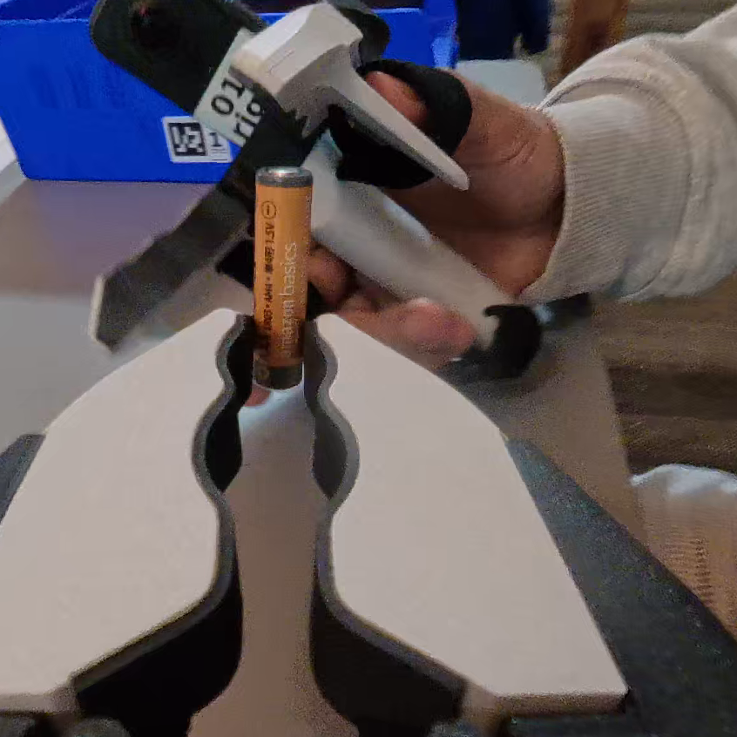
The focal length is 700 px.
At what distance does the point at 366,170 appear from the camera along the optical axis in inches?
8.56

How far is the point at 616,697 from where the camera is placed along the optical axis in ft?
0.219

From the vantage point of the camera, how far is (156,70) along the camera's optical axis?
258mm

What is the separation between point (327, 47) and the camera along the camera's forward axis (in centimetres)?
15.0

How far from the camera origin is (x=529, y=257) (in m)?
0.291

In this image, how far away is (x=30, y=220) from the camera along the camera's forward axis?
41.3 centimetres

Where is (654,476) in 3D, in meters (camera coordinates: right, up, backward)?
(0.145, -0.055, -0.386)

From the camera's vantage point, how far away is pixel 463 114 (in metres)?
0.221

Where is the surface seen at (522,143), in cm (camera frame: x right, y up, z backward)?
(5.3, 8.2, -26.0)

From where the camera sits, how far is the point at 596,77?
30.3cm

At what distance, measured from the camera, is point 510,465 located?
0.304ft
